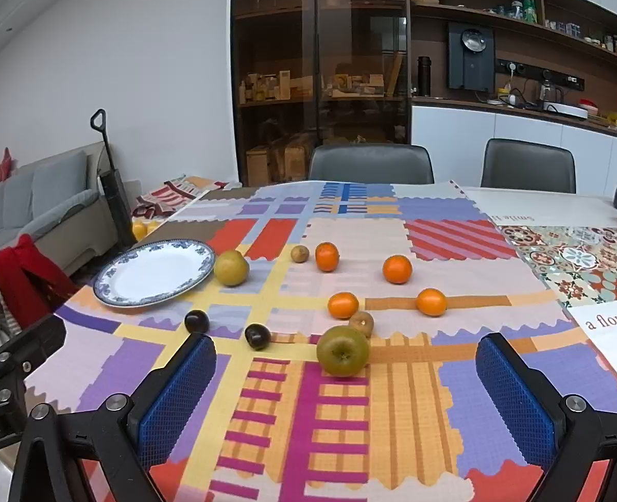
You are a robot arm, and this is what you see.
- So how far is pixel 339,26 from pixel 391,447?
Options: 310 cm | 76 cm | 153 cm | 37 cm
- 153 cm
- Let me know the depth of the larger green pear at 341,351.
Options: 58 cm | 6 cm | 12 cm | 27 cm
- 27 cm
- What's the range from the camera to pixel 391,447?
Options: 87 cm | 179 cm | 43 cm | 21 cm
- 21 cm
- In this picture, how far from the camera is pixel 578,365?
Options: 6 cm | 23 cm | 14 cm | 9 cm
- 23 cm
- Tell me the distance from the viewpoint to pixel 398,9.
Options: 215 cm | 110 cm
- 110 cm
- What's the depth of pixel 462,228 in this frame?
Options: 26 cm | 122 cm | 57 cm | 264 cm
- 57 cm
